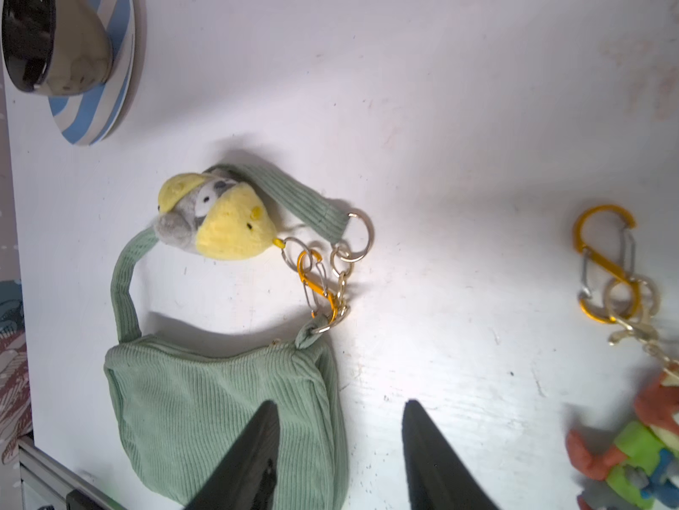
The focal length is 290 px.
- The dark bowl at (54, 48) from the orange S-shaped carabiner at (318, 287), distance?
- Best guess: 12.1 inches.
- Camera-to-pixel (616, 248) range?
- Estimated at 5.4 inches.
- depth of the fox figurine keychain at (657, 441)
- 4.9 inches or so.
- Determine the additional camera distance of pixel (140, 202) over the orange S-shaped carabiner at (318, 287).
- 3.8 inches more distance.
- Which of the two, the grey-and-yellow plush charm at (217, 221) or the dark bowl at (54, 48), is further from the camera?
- Looks like the dark bowl.
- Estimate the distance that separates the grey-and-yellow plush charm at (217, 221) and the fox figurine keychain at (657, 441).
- Around 9.6 inches.
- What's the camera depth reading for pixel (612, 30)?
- Somewhere near 5.2 inches.
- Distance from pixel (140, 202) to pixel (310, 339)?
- Close to 9.8 inches.
